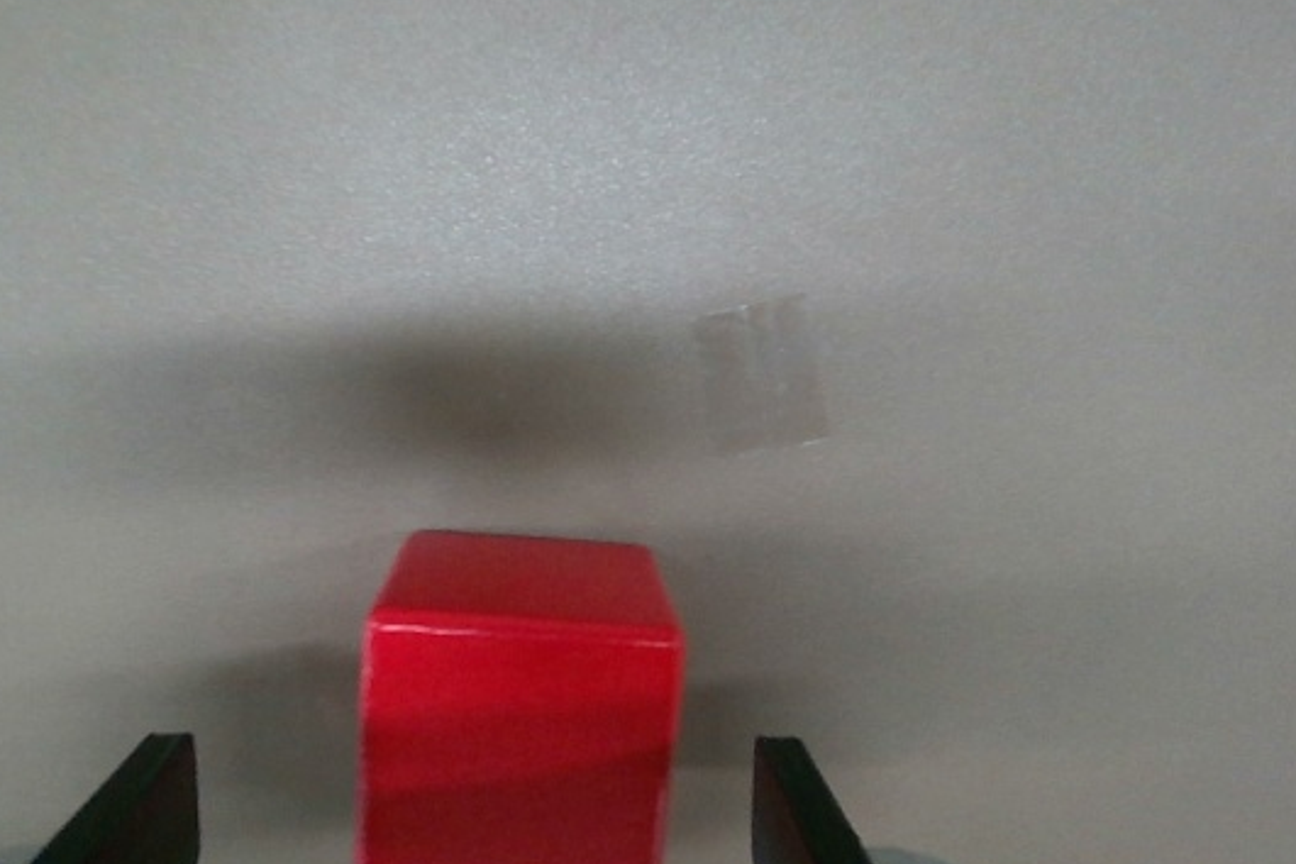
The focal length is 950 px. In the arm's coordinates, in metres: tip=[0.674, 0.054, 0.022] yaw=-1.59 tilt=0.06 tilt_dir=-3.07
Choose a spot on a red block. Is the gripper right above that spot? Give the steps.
Red block: pixel (523, 723)
Going straight down, the gripper lands at: (477, 758)
Offset right in the picture ≈ 0.009 m
Offset up in the picture ≈ 0.014 m
Picture right, in the arm's axes = (cos(yaw), sin(yaw)) = (cos(-1.59), sin(-1.59)) = (-0.019, -1.000)
Picture up, in the arm's axes = (-sin(yaw), cos(yaw)) = (1.000, -0.019)
Move = offset right × picture right + offset up × picture up = 0.009 × (-0.019, -1.000) + 0.014 × (1.000, -0.019) = (0.014, -0.009) m
New position = tip + move = (0.674, 0.054) + (0.014, -0.009) = (0.688, 0.045) m
Length of the move = √(0.014² + (-0.009)²) = 0.017 m
Lined up (within 0.02 m)? 0.017 < 0.02, so yes
